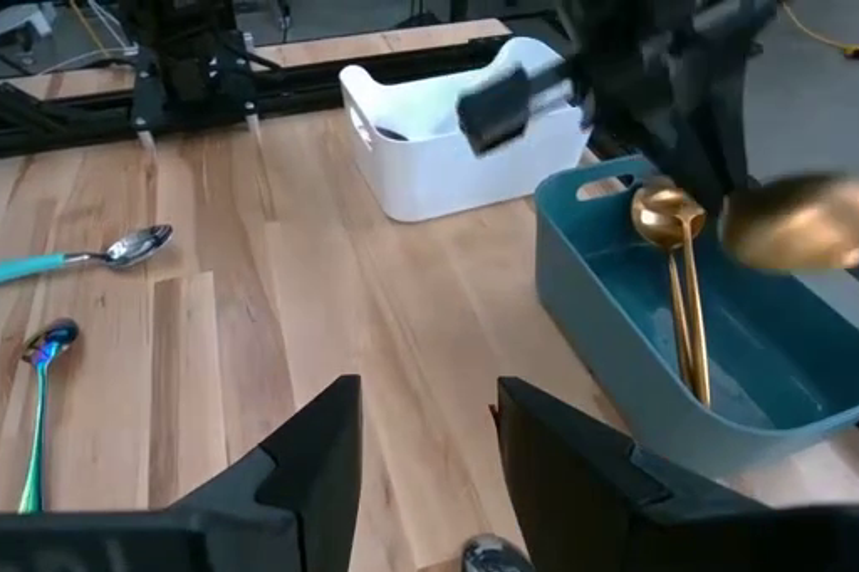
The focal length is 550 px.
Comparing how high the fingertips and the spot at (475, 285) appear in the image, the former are lower.
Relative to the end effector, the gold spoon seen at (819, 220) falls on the right.
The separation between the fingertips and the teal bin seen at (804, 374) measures 0.335 m.
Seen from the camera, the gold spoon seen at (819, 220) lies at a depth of 0.217 m.
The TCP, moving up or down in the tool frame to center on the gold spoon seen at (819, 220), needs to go 0.010 m up.
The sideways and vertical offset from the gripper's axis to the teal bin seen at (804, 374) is 0.248 m right and 0.104 m down.
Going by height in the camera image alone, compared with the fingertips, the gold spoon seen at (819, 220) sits higher.
